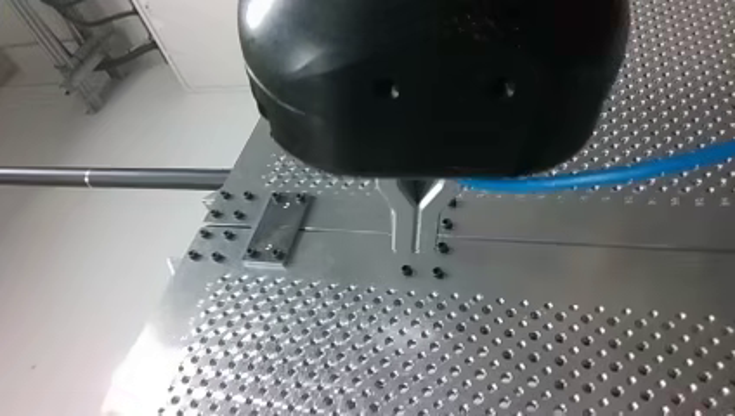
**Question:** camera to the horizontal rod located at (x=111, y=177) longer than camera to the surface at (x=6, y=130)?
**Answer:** No

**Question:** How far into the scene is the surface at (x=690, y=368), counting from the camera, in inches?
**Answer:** 15.4 inches

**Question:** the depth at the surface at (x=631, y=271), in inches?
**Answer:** 17.9 inches

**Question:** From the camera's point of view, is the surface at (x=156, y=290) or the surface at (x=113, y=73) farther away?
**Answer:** The surface at (x=113, y=73)

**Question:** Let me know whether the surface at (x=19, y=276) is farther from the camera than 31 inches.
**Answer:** Yes

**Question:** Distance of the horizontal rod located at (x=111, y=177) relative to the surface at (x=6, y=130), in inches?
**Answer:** 76.4 inches

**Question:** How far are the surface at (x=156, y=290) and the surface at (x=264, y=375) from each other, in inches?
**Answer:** 46.9 inches

